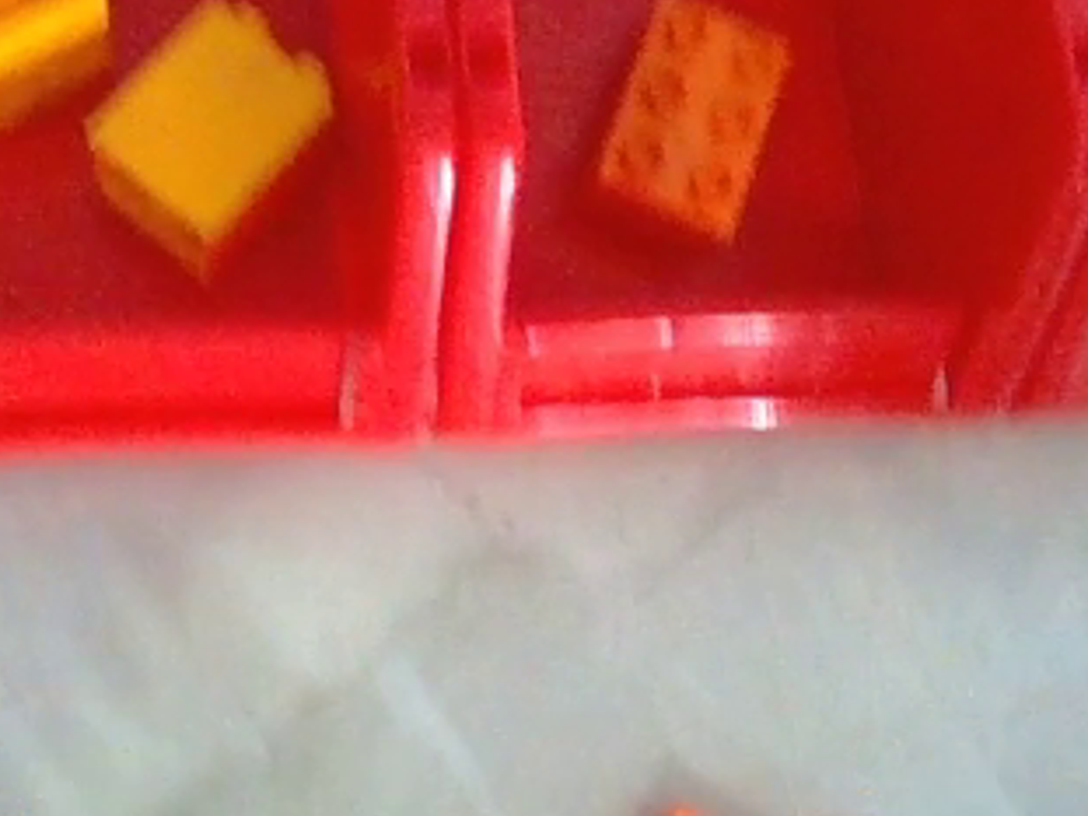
Input: The gripper's maximum opening is 50 millimeters. Is the orange brick at (708, 75) too wide to go between the fingers?
Output: no
Input: Considering only horizontal position, should the orange brick at (708, 75) be moved right or left to be centred in the frame?
Output: left
